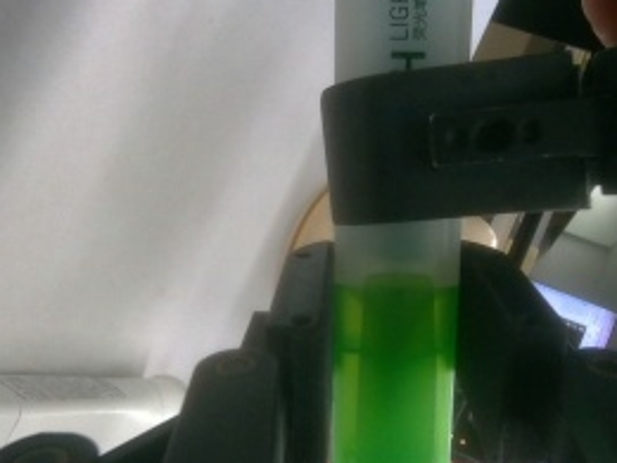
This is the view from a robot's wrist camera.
Compute the depth of the highlighter @ [395, 366] in camera coordinates. (Unit: cm) 8.3 centimeters
Relative to the camera, is pixel [105, 70] nearer than pixel [221, 255]? Answer yes or no. Yes
Which sits further from the lens, pixel [499, 312] or pixel [212, 24]? Pixel [212, 24]
If I drew a straight line from pixel [499, 312] to pixel [582, 112], how long would it be? (Unit: cm) 3.0 centimeters
How much distance separates the camera from pixel [478, 205]? (Unit: cm) 7.4 centimeters
From the camera, how far is pixel [447, 72]? (Unit: cm) 6.8 centimeters
How much is the distance from pixel [447, 72] to the highlighter @ [395, 366]? (Unit: cm) 4.6 centimeters
